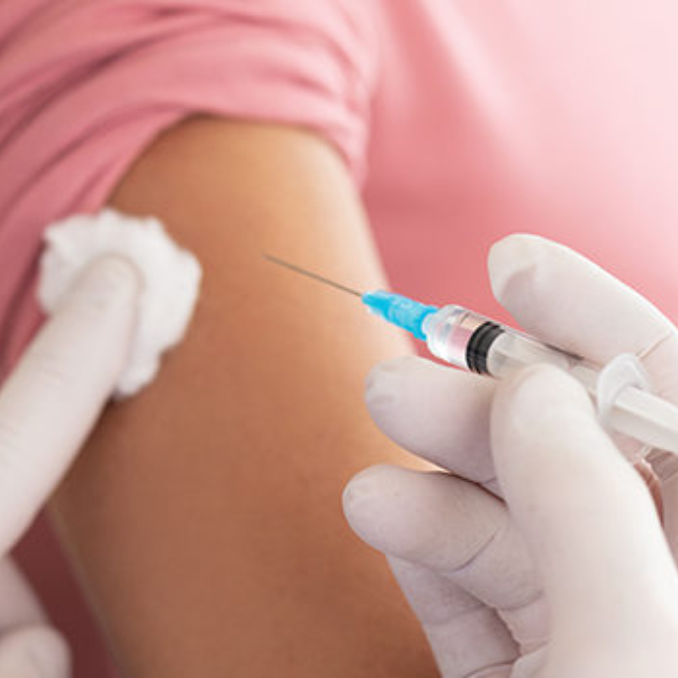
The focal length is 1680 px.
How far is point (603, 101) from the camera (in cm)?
50.9
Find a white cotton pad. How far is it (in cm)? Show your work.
Location: (154, 272)
Edges: (68, 217), (179, 341)
Apparent span = √((179 - 68)² + (341 - 217)²) = 166 px
Physical span ≈ 4.0 cm
Depth = focal length × physical span / apparent span = 1680 × 4.0 / 166 = 40.5 cm
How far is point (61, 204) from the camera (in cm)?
41.2
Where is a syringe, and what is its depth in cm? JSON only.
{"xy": [599, 382], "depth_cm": 32.2}
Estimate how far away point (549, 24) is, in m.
0.513
